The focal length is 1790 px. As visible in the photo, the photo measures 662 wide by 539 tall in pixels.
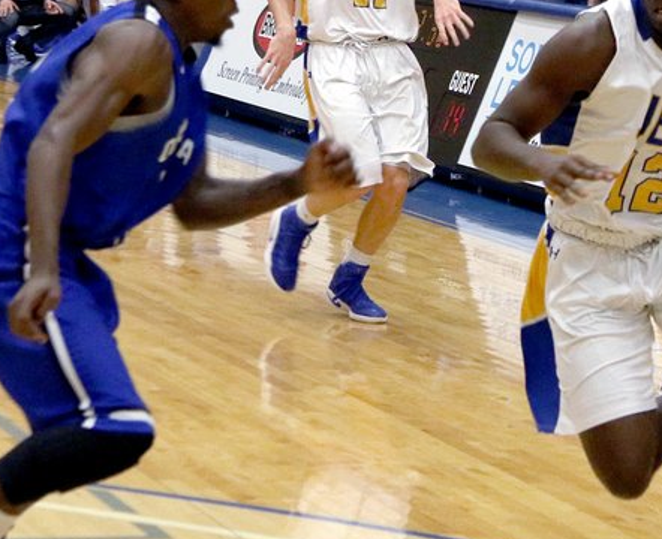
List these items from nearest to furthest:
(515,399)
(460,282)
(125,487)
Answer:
(125,487)
(515,399)
(460,282)

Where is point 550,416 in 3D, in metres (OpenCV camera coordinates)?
(0.61, 0.41, 4.95)

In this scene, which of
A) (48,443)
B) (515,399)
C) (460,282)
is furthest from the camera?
(460,282)

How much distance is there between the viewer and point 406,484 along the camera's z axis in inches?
215

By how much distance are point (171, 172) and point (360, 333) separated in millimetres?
3596

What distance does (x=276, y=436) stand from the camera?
5895mm

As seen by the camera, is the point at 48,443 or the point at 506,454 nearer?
the point at 48,443

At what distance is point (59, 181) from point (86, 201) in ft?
1.10

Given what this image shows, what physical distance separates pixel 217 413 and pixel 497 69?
19.0 feet

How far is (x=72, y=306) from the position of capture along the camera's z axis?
3883 mm

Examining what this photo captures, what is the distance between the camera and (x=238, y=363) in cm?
689

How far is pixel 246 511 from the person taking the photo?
5072 millimetres

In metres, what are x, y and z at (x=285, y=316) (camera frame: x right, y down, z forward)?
(-0.20, 0.21, 7.82)

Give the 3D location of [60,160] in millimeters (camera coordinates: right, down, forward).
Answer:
(-546, -219, 3620)

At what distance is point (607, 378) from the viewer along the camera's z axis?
4.64 metres

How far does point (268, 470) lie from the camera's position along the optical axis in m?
5.50

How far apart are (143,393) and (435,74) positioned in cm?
617

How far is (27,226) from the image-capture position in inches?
147

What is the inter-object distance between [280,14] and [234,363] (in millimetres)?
1861

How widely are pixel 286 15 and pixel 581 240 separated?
3.43m

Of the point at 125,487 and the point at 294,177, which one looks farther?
the point at 125,487

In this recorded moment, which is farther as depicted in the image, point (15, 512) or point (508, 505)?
point (508, 505)

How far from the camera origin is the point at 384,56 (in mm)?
7830
